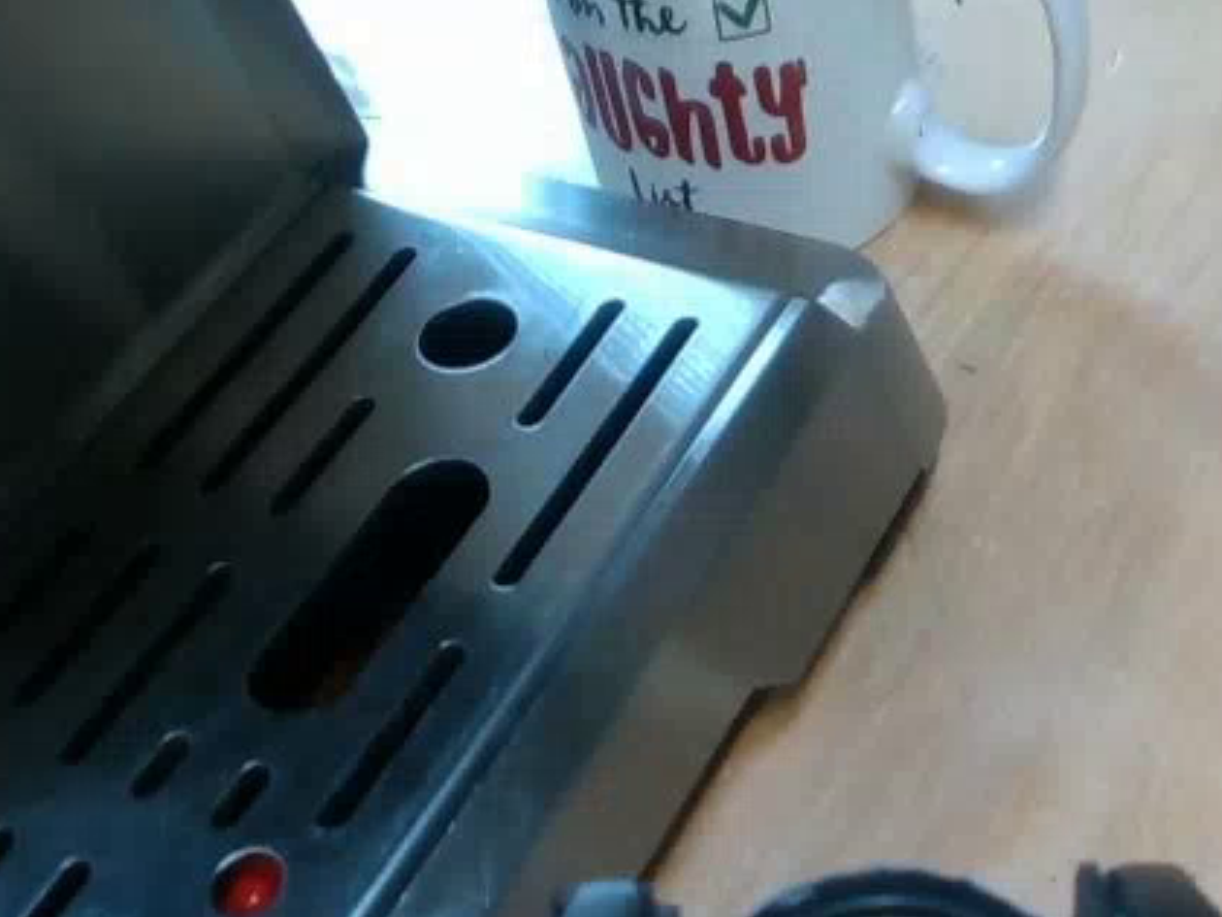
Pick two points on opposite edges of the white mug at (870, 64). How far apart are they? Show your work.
Physical span ≈ 11.2 cm
Opposite edges: (565, 64), (1083, 64)
Span in pixels = 1083 − 565 = 518 px
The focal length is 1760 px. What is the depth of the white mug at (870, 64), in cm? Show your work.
Distance from the camera = focal length × physical span ÷ span in pixels = 1760 × 11.2 ÷ 518 = 38.1 cm
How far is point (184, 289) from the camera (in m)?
0.341
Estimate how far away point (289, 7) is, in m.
0.349
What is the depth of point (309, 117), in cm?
36.0
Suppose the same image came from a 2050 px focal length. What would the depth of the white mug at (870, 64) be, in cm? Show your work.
Distance from the camera = focal length × physical span ÷ span in pixels = 2050 × 11.2 ÷ 518 = 44.3 cm
